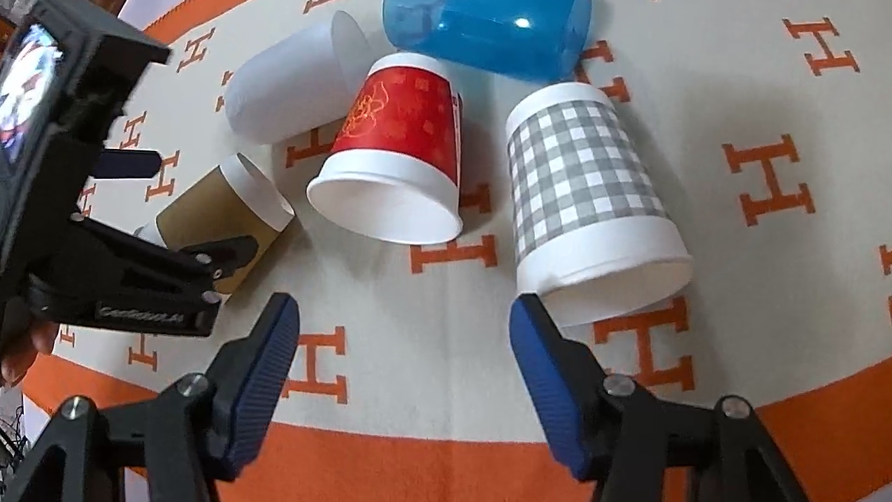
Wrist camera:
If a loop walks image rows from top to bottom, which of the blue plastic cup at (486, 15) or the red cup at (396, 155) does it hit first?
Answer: The blue plastic cup
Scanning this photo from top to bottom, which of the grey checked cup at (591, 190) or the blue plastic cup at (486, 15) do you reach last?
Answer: The grey checked cup
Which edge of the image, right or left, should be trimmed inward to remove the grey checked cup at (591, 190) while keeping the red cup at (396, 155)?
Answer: Right
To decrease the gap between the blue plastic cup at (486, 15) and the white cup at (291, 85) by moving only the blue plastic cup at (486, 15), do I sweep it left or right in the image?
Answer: Left
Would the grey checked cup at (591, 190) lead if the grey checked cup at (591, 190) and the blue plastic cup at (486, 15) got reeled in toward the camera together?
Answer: Yes
